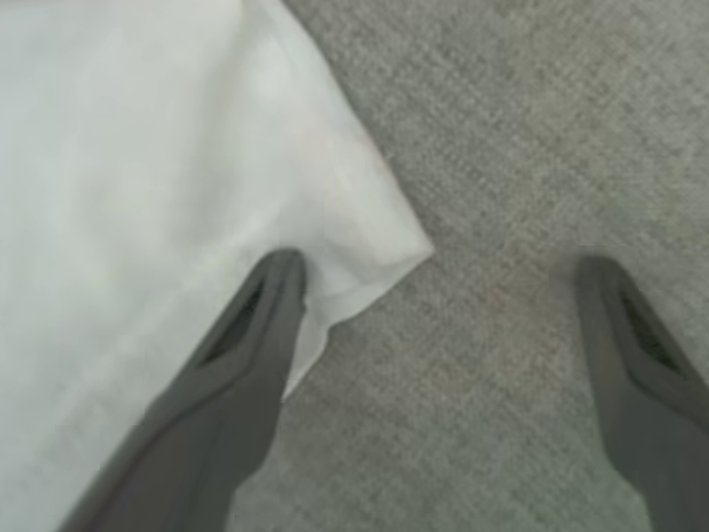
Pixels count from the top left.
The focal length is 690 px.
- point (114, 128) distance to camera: 4.4 inches
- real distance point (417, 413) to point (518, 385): 0.7 inches
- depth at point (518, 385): 4.7 inches
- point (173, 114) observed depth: 4.4 inches
